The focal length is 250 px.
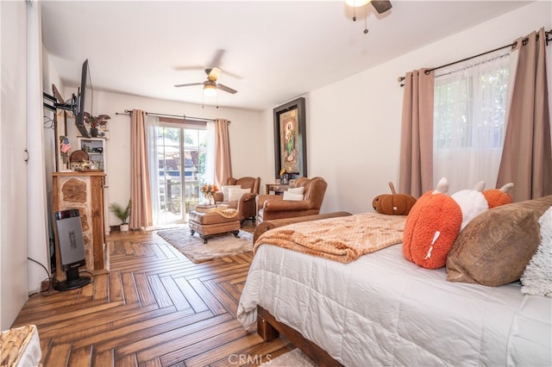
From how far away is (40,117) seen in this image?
2135 millimetres

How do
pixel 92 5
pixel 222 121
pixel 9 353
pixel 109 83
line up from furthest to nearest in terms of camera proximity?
pixel 222 121 > pixel 109 83 > pixel 92 5 > pixel 9 353

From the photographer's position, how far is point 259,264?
1498mm

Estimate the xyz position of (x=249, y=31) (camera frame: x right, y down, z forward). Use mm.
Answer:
(-278, -1609, 2645)

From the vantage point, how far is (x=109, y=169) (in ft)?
15.1

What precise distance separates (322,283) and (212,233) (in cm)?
277

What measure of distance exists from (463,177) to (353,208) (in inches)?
61.8

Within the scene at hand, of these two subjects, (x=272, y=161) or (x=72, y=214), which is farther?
(x=272, y=161)

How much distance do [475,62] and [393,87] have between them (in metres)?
0.91

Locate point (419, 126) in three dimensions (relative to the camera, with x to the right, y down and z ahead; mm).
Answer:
(1700, -679, 2963)

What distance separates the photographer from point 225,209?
3.79 meters

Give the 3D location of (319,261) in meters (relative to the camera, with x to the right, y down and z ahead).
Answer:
(0.20, 0.37, 1.18)

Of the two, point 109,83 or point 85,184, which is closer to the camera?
point 85,184

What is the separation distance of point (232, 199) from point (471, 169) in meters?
3.78

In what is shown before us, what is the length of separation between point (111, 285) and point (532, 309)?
9.17 ft

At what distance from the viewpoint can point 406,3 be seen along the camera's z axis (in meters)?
2.25

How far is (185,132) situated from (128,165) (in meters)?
1.33

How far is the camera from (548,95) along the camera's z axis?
7.02 ft

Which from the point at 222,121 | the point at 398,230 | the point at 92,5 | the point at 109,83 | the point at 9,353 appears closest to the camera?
the point at 9,353

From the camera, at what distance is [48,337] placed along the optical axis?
1573mm

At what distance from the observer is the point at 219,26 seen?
8.34ft

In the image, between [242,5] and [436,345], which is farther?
[242,5]

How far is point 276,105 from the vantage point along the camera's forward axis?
564 cm
